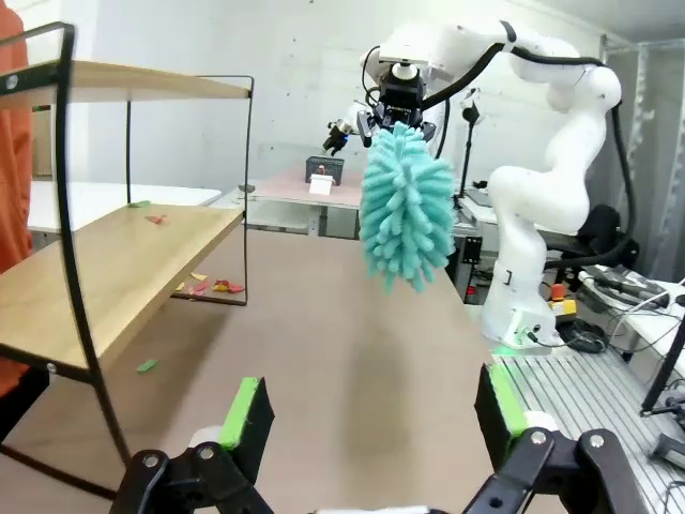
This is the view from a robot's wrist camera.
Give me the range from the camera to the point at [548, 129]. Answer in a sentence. The point at [548, 129] has a depth from the camera of 2.961 m.
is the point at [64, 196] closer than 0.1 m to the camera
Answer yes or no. no
